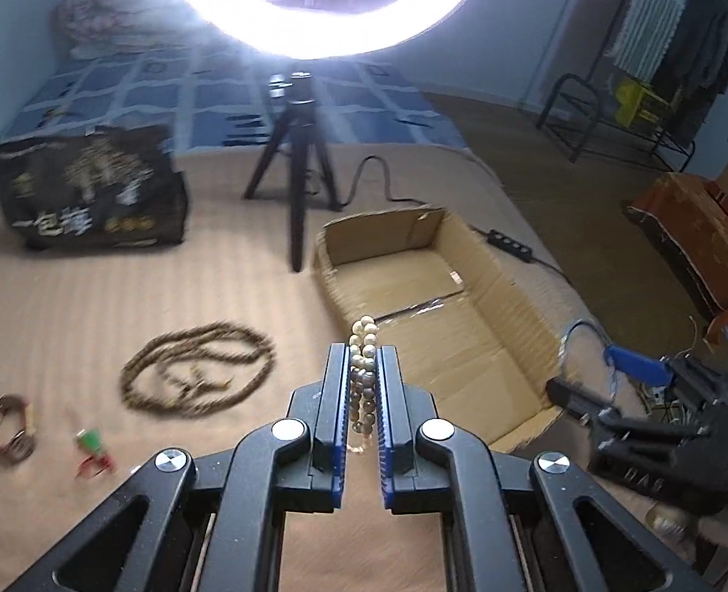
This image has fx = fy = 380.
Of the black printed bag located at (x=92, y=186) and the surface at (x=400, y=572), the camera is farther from the black printed bag located at (x=92, y=186).
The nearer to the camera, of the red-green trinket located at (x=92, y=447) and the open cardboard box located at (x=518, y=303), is the red-green trinket.
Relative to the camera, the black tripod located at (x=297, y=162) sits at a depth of 14.0 inches.
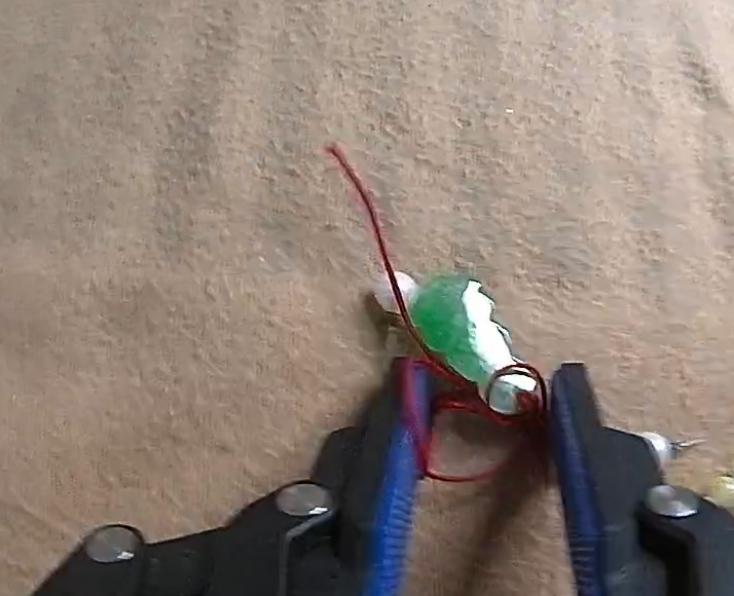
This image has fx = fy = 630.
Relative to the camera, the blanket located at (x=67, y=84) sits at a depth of 5.3 inches.
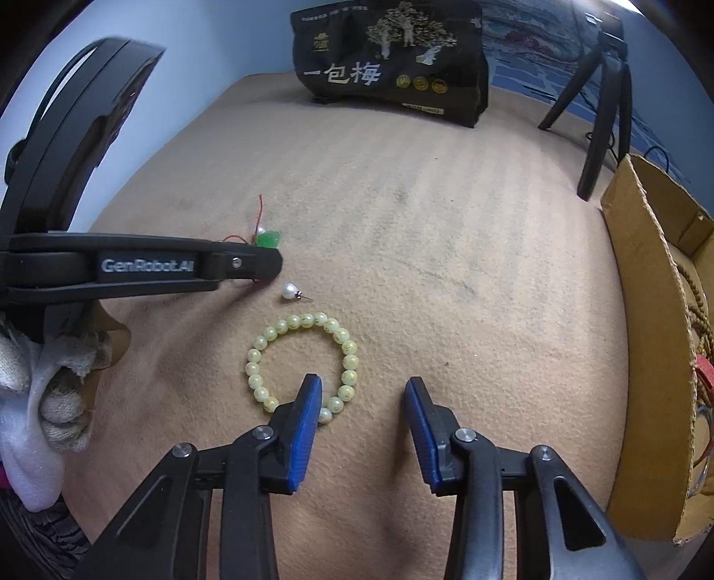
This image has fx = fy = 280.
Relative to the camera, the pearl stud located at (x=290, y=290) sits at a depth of 6.0 inches.
